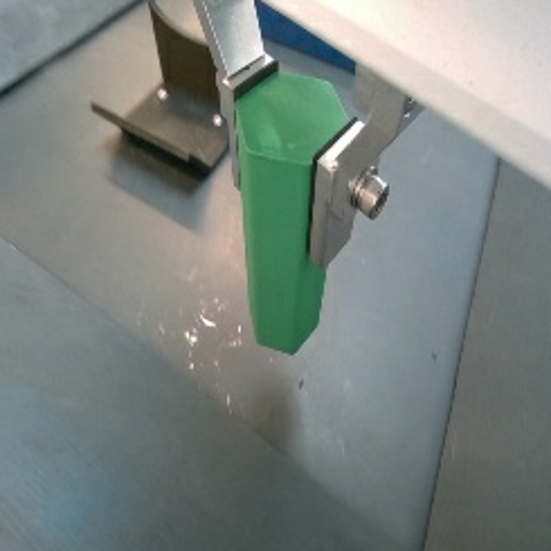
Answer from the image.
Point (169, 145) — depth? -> Around 0.312 meters.
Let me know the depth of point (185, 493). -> Around 0.161 meters.
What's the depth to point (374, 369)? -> Around 0.255 meters.
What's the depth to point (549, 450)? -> Around 0.179 meters.
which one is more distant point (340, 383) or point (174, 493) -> Point (340, 383).
